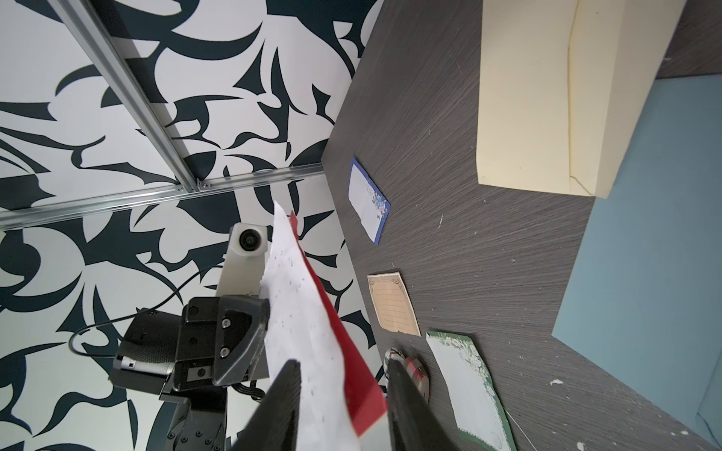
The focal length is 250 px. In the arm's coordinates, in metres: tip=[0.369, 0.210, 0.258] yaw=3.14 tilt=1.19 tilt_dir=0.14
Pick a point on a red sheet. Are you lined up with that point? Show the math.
Red sheet: at (331, 332)
Where the gripper would land, going straight down: (681, 231)
Gap right in the picture ≈ -0.019 m
Gap up in the picture ≈ -0.003 m
Picture right, in the arm's axes = (cos(yaw), sin(yaw)) = (cos(3.14), sin(3.14)) = (-1.000, 0.002)
Picture up, in the arm's axes = (-sin(yaw), cos(yaw)) = (-0.002, -1.000)
Move = gap right · picture right + gap up · picture up = -0.019 · (-1.000, 0.002) + (-0.003) · (-0.002, -1.000) = (0.019, 0.003) m
Goal = tip + move = (0.369, 0.210) + (0.019, 0.003) = (0.388, 0.213) m
Length of the move = √(0.019² + 0.003²) = 0.019 m
Lined up (within 0.02 m)? 0.019 < 0.02, so yes
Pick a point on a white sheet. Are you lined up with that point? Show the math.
White sheet: at (300, 312)
Where the gripper would land, going straight down: (681, 231)
Gap right in the picture ≈ -0.045 m
Gap up in the picture ≈ -0.016 m
Picture right, in the arm's axes = (cos(yaw), sin(yaw)) = (cos(3.14), sin(3.14)) = (-1.000, 0.002)
Picture up, in the arm's axes = (-sin(yaw), cos(yaw)) = (-0.002, -1.000)
Move = gap right · picture right + gap up · picture up = -0.045 · (-1.000, 0.002) + (-0.016) · (-0.002, -1.000) = (0.045, 0.016) m
Goal = tip + move = (0.369, 0.210) + (0.045, 0.016) = (0.414, 0.226) m
Length of the move = √(0.045² + 0.016²) = 0.048 m
Lined up (within 0.02 m)? 0.048 ≥ 0.02, so no
